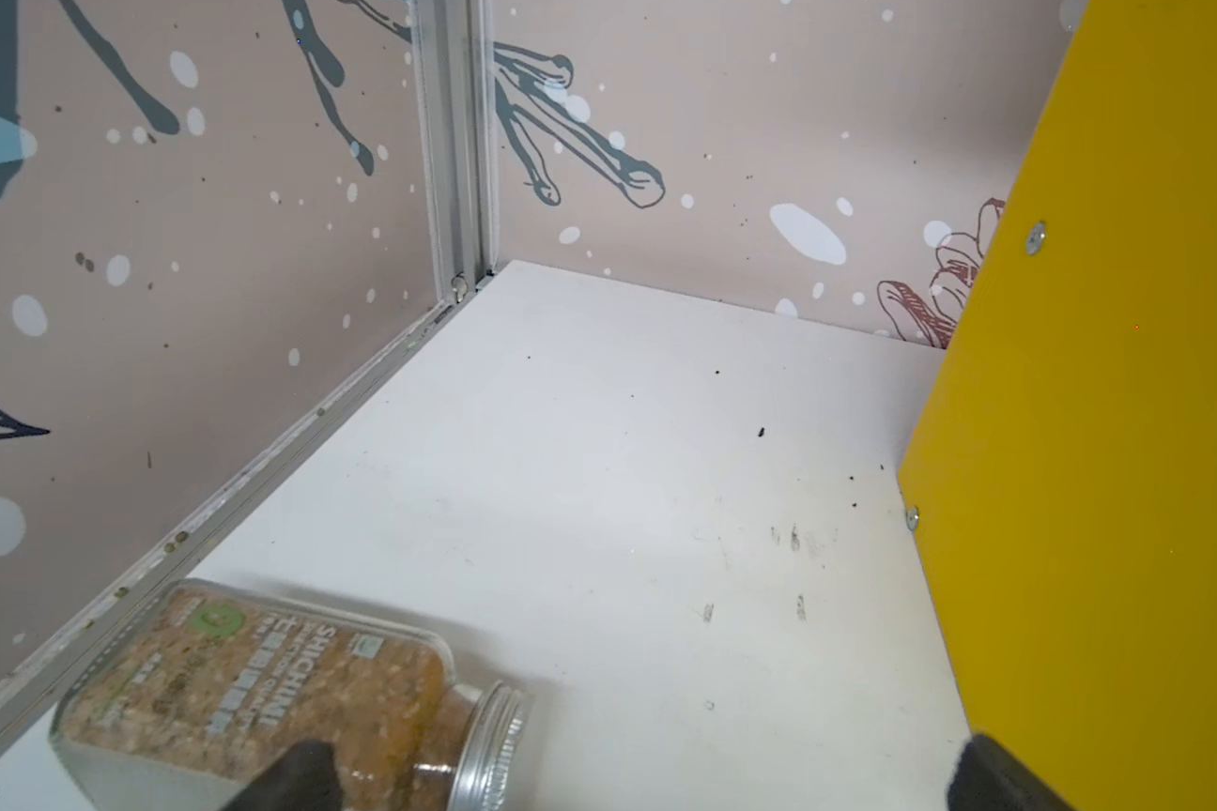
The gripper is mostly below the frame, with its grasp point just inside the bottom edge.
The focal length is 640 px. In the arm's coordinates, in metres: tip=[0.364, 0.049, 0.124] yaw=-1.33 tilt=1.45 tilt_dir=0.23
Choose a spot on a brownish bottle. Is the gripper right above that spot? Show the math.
Brownish bottle: at (269, 710)
Spot straight below the gripper: below the picture
Offset right in the picture ~ -0.086 m
Offset up in the picture ~ 0.045 m
Picture right, in the arm's axes = (cos(yaw), sin(yaw)) = (cos(-1.33), sin(-1.33)) = (0.238, -0.971)
Picture up, in the arm's axes = (-sin(yaw), cos(yaw)) = (0.971, 0.238)
Move = offset right * picture right + offset up * picture up = -0.086 * (0.238, -0.971) + 0.045 * (0.971, 0.238) = (0.023, 0.094) m
Goal = tip + move = (0.364, 0.049) + (0.023, 0.094) = (0.387, 0.143) m
Length of the move = sqrt(0.023**2 + 0.094**2) = 0.097 m
Lined up (within 0.02 m)? 0.097 >= 0.02, so no
